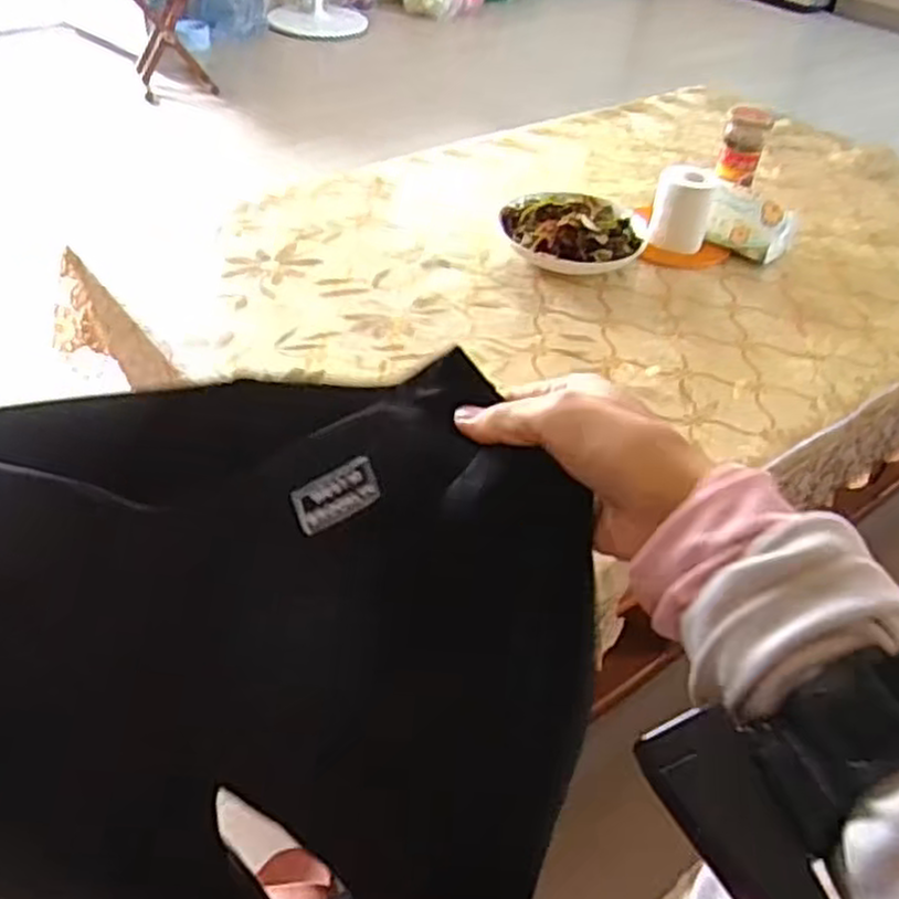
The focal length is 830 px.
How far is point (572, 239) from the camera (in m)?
1.068
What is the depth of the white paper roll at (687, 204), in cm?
112.2
